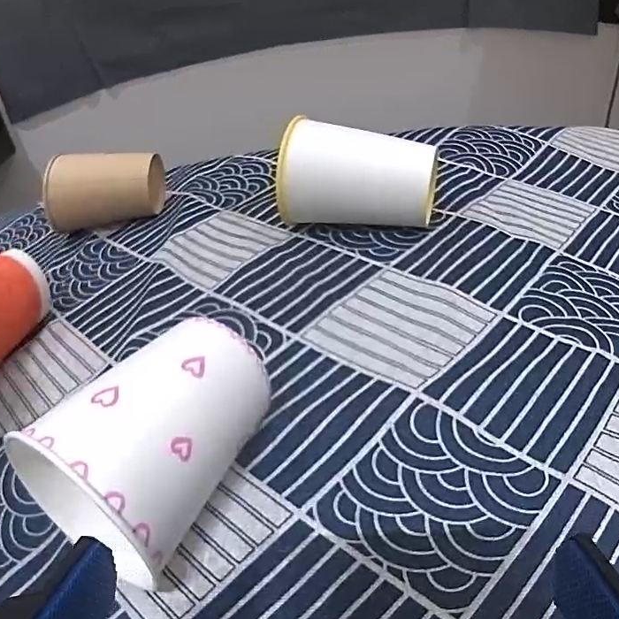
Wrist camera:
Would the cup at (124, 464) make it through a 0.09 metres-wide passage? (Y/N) Y
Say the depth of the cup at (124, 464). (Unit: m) 0.159 metres
